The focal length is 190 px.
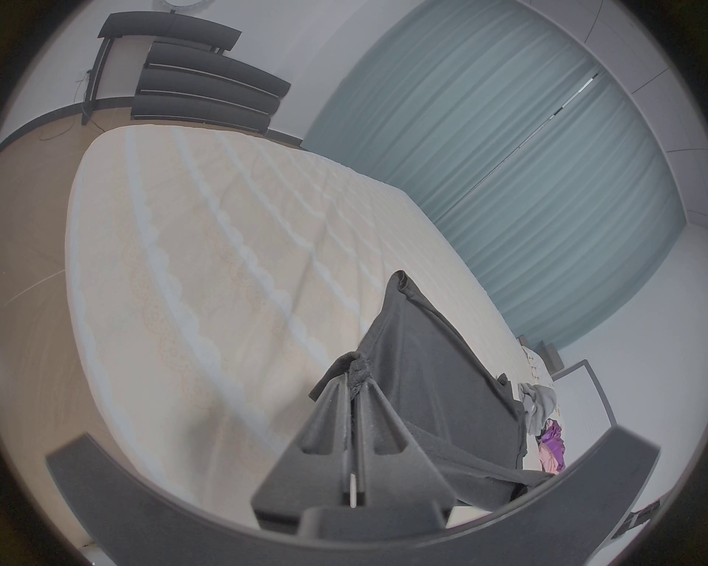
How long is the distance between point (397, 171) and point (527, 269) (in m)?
1.37

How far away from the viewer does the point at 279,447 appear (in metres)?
0.10

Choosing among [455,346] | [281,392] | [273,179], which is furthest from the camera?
[455,346]

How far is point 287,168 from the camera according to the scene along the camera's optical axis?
12.95 inches

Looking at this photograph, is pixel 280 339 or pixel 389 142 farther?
pixel 389 142

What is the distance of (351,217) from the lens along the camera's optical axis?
37.9 centimetres

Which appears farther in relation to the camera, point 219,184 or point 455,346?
point 455,346

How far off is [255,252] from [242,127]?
6.537 feet

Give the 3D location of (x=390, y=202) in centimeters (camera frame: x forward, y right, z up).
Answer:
(71.6, 14.4, 32.0)

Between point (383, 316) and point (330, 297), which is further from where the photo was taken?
point (383, 316)

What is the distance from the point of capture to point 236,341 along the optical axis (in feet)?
0.41

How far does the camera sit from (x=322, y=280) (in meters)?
0.22

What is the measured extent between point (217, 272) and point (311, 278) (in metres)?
0.10

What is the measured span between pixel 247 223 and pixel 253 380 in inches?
6.47

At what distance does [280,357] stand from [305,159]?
1.517 feet

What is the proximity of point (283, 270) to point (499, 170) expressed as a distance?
1.70m

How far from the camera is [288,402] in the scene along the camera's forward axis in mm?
125

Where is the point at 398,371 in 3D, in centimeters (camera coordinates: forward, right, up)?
(20.2, 5.1, -10.0)

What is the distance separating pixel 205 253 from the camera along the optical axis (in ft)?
0.47

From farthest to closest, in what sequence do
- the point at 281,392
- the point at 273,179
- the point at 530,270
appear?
1. the point at 530,270
2. the point at 273,179
3. the point at 281,392

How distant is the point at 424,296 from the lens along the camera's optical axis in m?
0.38

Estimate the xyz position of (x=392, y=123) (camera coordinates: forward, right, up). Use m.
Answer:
(1.355, 0.338, 1.397)

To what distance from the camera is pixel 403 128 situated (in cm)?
133.0
